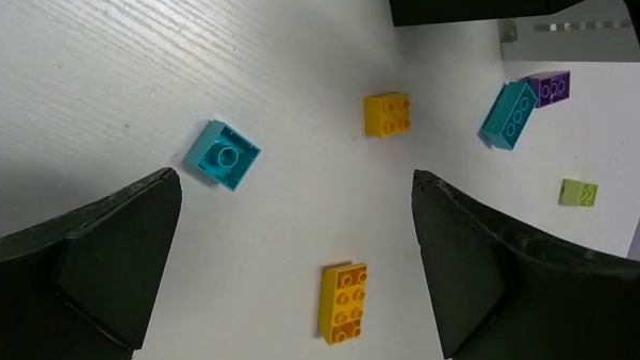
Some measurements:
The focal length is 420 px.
- An arrow in the image starts at the teal lego near (222, 156) and ends at the orange two-by-four lego near (343, 303). Ignoring vertical movement, which way does it point, left or right?
a. right b. left
- a
- Is it untrue that the orange two-by-four lego near (343, 303) is not right of the teal lego near (222, 156)?
a. no b. yes
- b
